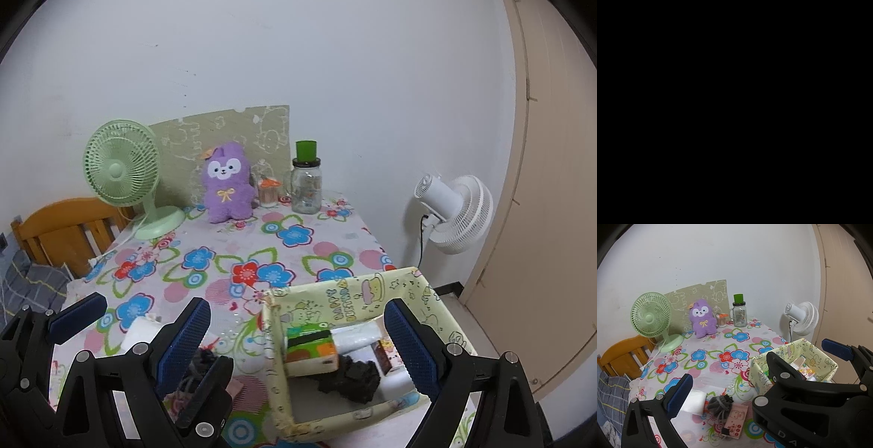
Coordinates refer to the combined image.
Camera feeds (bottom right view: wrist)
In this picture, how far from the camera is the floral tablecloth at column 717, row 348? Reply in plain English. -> The range from the camera to the floral tablecloth at column 717, row 348 is 46.4 cm.
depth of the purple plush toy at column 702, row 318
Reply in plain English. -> The purple plush toy at column 702, row 318 has a depth from the camera of 53.2 cm.
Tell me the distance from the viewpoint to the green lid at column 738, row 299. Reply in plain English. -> From the viewpoint of this photo, the green lid at column 738, row 299 is 53.0 cm away.
